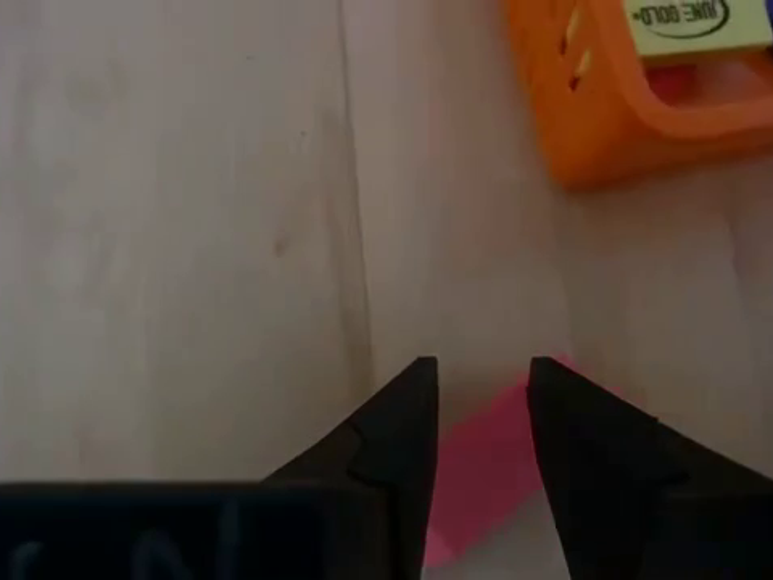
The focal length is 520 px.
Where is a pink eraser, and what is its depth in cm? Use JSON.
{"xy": [488, 474], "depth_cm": 11.4}
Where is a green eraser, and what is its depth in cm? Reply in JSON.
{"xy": [688, 31], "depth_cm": 12.5}
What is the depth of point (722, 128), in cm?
9.4
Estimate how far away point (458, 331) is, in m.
0.122
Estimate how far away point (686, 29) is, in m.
0.125
